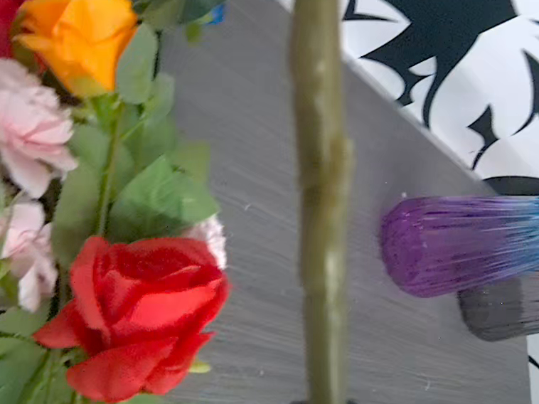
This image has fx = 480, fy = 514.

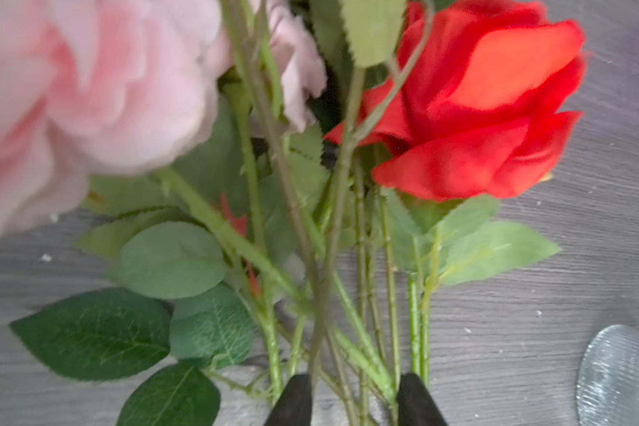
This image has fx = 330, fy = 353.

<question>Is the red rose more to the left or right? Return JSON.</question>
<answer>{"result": "right"}</answer>
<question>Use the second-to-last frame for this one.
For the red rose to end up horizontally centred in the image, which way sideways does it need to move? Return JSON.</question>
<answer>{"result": "right"}</answer>
